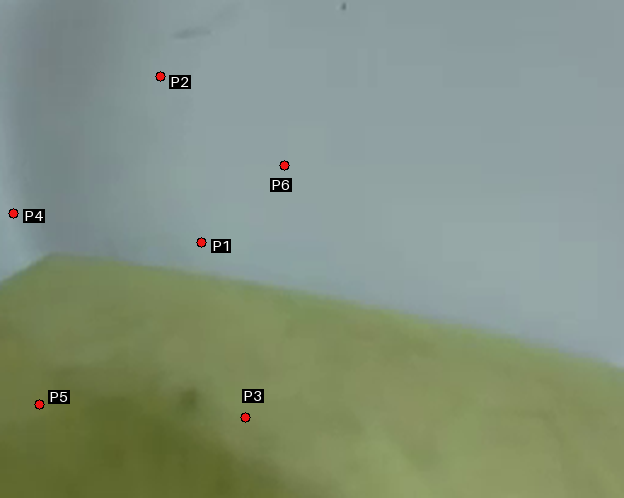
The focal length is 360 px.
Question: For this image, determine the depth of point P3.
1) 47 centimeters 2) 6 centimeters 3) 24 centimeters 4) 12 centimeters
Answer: 3)

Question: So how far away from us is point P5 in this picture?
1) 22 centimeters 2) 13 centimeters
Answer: 1)

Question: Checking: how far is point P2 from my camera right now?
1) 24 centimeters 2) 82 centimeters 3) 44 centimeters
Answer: 3)

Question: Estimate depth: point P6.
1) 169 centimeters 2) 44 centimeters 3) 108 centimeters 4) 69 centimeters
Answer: 2)

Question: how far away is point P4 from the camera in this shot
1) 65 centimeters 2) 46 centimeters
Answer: 1)

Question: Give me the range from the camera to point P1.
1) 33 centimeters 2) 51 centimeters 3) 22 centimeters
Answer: 2)

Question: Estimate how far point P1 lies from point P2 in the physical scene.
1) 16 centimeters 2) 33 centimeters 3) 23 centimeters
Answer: 3)

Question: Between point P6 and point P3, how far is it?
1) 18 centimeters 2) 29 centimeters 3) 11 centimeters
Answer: 2)

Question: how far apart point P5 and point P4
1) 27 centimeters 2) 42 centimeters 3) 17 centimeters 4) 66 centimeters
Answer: 4)

